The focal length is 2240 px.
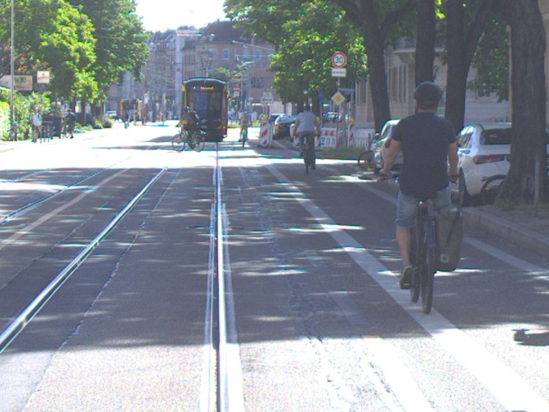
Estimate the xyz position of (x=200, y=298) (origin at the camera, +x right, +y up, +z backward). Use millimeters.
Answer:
(-615, -756, -18511)

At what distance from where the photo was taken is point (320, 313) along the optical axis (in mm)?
17555

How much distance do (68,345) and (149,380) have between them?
2.26 meters

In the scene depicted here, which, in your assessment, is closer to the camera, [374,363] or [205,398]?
[205,398]

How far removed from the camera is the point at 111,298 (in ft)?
60.2

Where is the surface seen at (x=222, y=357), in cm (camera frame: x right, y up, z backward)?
(-32, -95, -1418)

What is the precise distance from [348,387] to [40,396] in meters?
1.77

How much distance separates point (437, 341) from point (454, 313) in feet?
6.94

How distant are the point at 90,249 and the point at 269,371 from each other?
11.7 m

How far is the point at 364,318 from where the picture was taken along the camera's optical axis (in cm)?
1709

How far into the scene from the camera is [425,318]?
56.5ft

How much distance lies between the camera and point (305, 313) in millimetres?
17491

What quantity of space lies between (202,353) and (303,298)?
171 inches

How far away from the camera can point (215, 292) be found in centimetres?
1928

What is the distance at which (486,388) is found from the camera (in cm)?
1280

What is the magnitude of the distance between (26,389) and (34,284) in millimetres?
7438

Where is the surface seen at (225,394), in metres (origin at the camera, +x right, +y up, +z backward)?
(-0.27, -1.04, -12.44)

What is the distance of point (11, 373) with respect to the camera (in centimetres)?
1330

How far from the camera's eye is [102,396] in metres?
12.1
